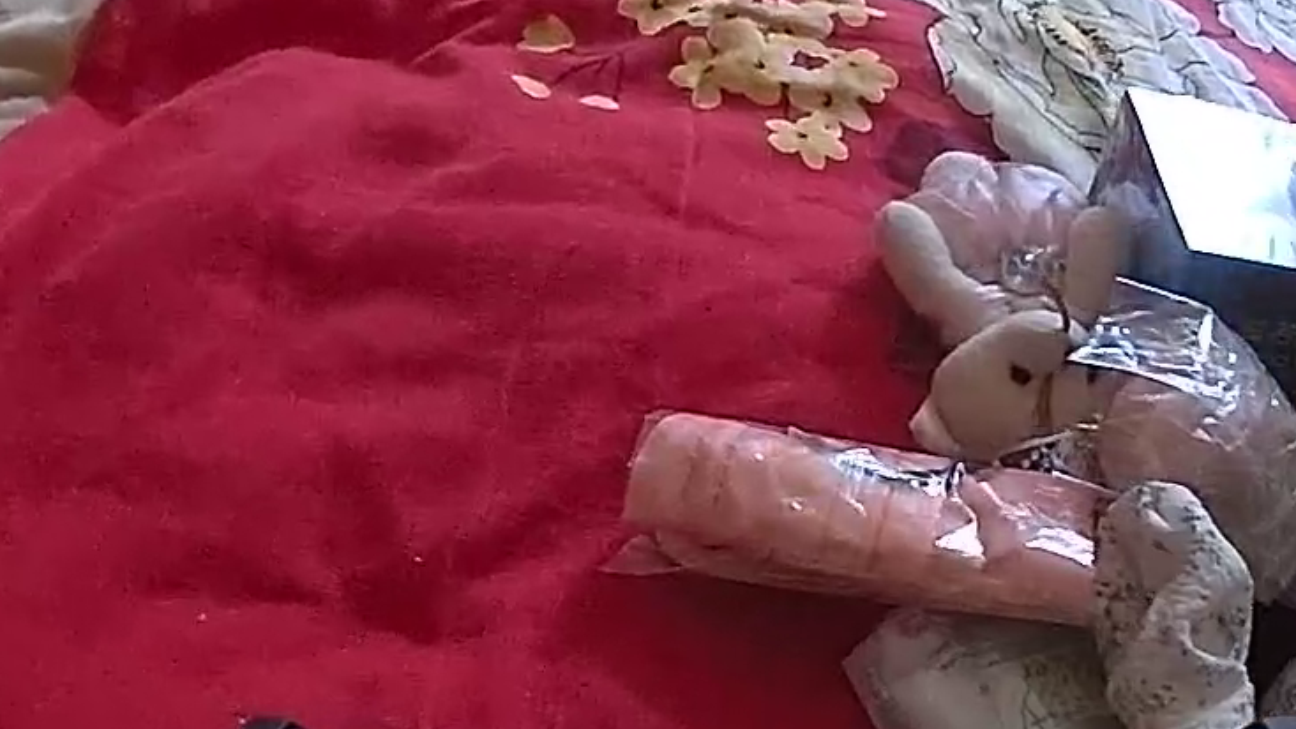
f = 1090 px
<question>If a text caption were centered exactly between the bagged plush rabbit and the pink roll, on which side of the caption would the pink roll be: left or right?
Options: left | right</question>
<answer>left</answer>
<question>The pink roll lands on which side, right or left, if the image is flipped top-to-bottom?
Options: right | left</question>
<answer>right</answer>
<question>If a spotlight crossed the photo starting at the left edge, would it light the bagged plush rabbit after or before lighting the centre?
Options: after | before</question>
<answer>after</answer>
<question>Is the horizontal gap from the dark rigid box located at (1280,217) to the right edge bigger than half the image width?
Options: no | yes</question>
<answer>no</answer>
